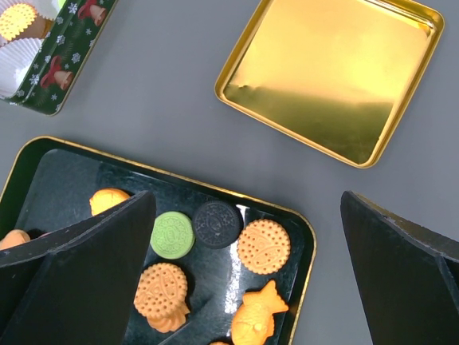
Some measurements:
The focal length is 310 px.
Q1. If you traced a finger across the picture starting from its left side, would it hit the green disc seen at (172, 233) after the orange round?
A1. No

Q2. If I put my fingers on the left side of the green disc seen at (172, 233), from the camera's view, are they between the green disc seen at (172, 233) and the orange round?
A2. No

